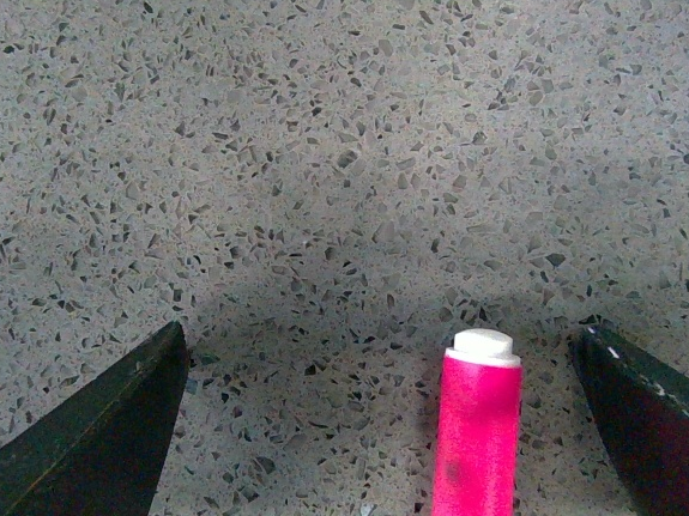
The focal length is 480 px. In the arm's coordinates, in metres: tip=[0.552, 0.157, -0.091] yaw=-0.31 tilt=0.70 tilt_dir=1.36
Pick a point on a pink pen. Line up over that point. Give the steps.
Pink pen: pixel (473, 483)
Going straight down, the gripper lands at: (372, 340)
Error right in the picture ≈ 0.019 m
Error up in the picture ≈ -0.026 m
Picture right, in the arm's axes = (cos(yaw), sin(yaw)) = (cos(-0.31), sin(-0.31)) = (0.952, -0.305)
Picture up, in the arm's axes = (-sin(yaw), cos(yaw)) = (0.305, 0.952)
Move = error right × picture right + error up × picture up = 0.019 × (0.952, -0.305) + (-0.026) × (0.305, 0.952) = (0.010, -0.031) m
New position = tip + move = (0.552, 0.157) + (0.010, -0.031) = (0.562, 0.126) m
Length of the move = √(0.010² + (-0.031)²) = 0.033 m
Lined up already (within 0.02 m)? 0.033 ≥ 0.02, so no
